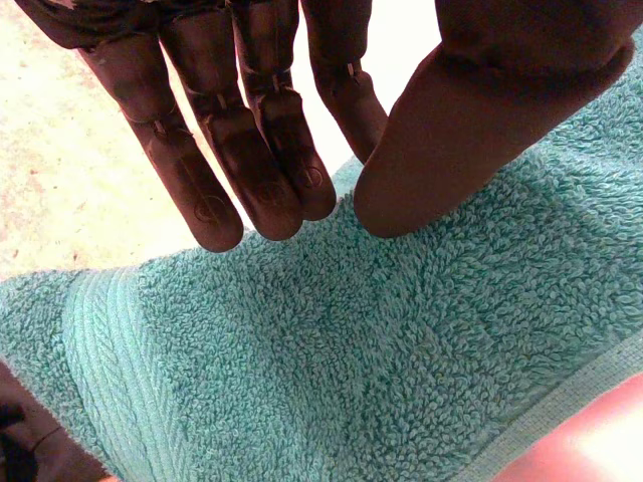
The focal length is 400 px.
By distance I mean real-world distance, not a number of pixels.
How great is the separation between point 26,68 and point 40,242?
0.223 m

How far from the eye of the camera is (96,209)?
0.554 m

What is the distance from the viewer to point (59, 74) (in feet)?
1.697

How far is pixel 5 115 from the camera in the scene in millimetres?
492

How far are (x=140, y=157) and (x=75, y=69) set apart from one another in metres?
0.135

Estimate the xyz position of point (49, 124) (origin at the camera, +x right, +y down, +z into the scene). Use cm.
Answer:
(-36.1, -15.9, 51.6)

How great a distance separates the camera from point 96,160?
549 mm

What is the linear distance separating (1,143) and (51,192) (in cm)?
7.8

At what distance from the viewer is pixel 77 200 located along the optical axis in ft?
1.775

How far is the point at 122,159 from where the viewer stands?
0.566 meters

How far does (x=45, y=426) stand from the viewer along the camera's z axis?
19.1 cm

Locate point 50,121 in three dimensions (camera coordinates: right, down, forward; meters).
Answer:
(-0.359, -0.163, 0.517)

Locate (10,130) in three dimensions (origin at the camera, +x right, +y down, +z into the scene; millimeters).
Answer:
(-395, -145, 495)

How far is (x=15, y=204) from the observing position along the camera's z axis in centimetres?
50.5

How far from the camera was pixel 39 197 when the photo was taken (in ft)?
1.697
